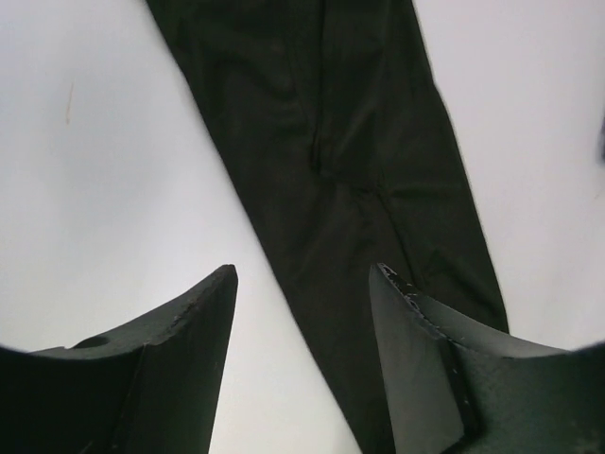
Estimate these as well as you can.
what depth is the dark fabric near [316, 95] at
Measure in centimetres. Digits only.
29.3
Does the dark fabric near [316, 95] lie left or right of the jaws?
right
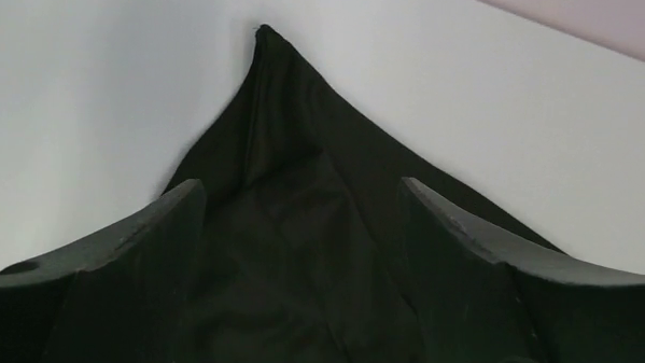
what depth is the dark fabric near [302, 295] at
Measure in centimetres. Digits only.
29.5
